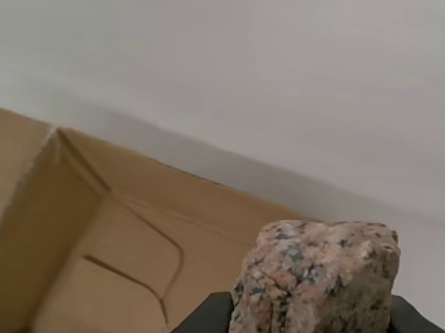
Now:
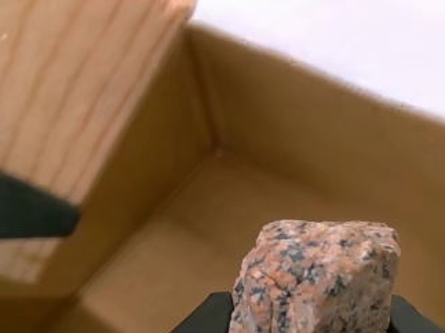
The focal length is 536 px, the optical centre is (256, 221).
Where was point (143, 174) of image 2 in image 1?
[56, 232]
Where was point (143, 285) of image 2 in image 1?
[75, 310]
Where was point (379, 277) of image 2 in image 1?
on the gripper
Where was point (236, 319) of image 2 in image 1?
on the gripper
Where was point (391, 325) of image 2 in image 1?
on the gripper
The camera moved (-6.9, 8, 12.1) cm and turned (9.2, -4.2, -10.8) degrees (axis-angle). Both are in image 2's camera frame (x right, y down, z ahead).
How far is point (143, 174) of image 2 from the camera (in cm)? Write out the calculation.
In image 1: (56, 232)
Lens distortion: small
Without the rotation = (56, 232) rotated by (-9.2, 4.2, 10.8) degrees = (91, 283)
Parallax in y = 283 - 174 = 109 px
Pixels from centre = 283 - 221 = 62 px
Depth = (focal length * move down - pixels from centre * move ahead) / parallax = (536 * 8 - 62 * 12.1) / 109 = (4288 - 750.2) / 109 = 3537.8 / 109 = 32.5 cm
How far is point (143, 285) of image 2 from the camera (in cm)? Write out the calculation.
In image 1: (75, 310)
Lens distortion: small
Without the rotation = (75, 310) rotated by (-9.2, 4.2, 10.8) degrees = (91, 365)
Parallax in y = 365 - 285 = 80 px
Pixels from centre = 365 - 221 = 144 px
Depth = (focal length * move down - pixels from centre * move ahead) / parallax = (536 * 8 - 144 * 12.1) / 80 = (4288 - 1742.4) / 80 = 2545.6 / 80 = 31.8 cm
